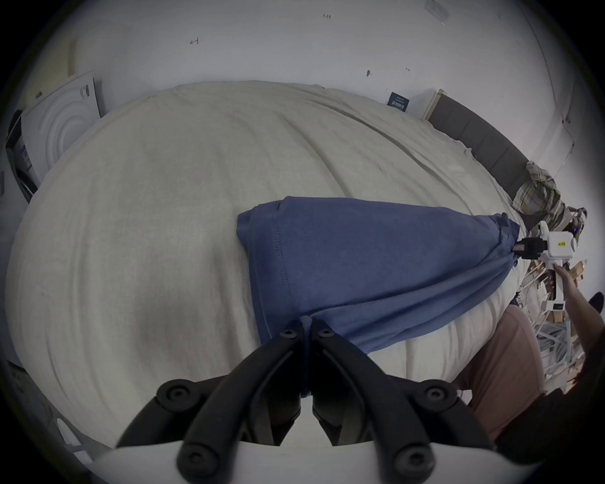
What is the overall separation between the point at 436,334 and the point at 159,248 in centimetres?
27.9

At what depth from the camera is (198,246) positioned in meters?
0.135

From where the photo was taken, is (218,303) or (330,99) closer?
(218,303)

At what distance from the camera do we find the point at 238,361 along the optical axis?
9.9 centimetres

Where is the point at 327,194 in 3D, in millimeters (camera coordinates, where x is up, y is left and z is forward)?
(54, -28, 199)

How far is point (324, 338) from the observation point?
8.1 cm

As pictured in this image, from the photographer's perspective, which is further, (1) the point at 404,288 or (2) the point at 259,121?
(2) the point at 259,121

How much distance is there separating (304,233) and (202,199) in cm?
11.2

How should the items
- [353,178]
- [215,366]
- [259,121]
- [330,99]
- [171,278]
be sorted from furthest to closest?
[330,99], [259,121], [353,178], [171,278], [215,366]

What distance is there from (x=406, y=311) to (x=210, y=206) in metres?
0.199

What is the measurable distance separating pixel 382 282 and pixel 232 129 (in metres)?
0.303

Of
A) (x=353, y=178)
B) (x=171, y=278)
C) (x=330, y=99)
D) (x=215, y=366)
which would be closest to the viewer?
(x=215, y=366)

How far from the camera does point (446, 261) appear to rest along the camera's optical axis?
0.496 feet

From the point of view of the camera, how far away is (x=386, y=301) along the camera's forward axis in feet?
0.402

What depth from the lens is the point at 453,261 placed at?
0.152 m

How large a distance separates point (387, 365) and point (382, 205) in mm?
148

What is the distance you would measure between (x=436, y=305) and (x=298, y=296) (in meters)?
0.125

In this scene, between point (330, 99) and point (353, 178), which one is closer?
point (353, 178)

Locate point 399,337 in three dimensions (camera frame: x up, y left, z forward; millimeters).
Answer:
(-83, -84, 128)

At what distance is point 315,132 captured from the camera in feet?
0.946

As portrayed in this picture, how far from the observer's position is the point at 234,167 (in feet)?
0.636

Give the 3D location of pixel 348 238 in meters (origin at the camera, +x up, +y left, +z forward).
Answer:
(0.003, -0.036, 0.140)

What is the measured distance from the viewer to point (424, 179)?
0.300m
